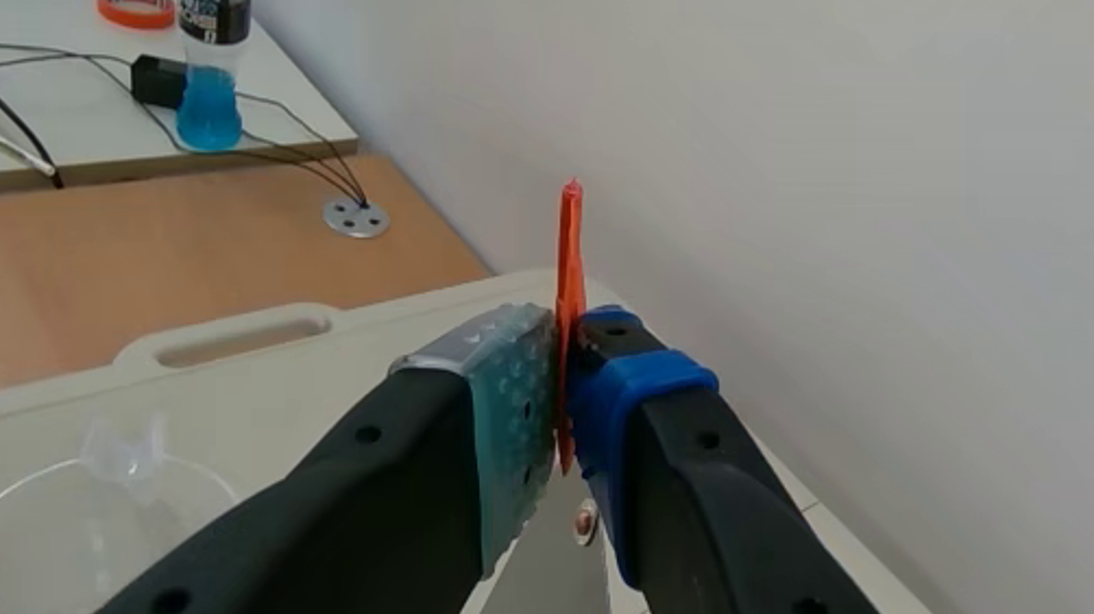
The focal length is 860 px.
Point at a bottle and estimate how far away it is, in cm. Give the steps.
Pixel: (214, 3)
Edges: (185, 47), (242, 48)
Size in the image = √((242 − 185)² + (48 − 47)²) = 57 px
Real size ≈ 6.0 cm
Depth = focal length × real size / size in the image = 860 × 6.0 / 57 = 90.5 cm
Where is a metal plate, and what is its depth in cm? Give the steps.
Pixel: (351, 220)
Edges: (323, 212), (389, 226)
Size in the image = √((389 − 323)² + (226 − 212)²) = 67 px
Real size ≈ 7.5 cm
Depth = focal length × real size / size in the image = 860 × 7.5 / 67 = 96.3 cm
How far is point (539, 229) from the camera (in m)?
0.925
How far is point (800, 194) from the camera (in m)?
0.686
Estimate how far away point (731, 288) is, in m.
0.759
